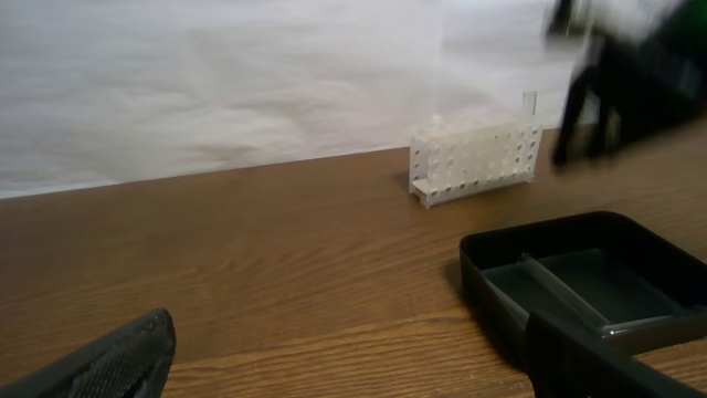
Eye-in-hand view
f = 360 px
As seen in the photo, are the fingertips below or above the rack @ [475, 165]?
Below.
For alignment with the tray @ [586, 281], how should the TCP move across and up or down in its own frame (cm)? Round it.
right: 22 / down: 15
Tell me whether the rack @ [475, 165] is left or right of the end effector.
right
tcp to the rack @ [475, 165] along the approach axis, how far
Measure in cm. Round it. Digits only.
39
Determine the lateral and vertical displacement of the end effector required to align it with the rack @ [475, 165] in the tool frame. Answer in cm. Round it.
right: 15 / down: 10
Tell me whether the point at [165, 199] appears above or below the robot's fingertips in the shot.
Above.
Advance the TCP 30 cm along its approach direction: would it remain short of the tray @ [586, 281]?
No.
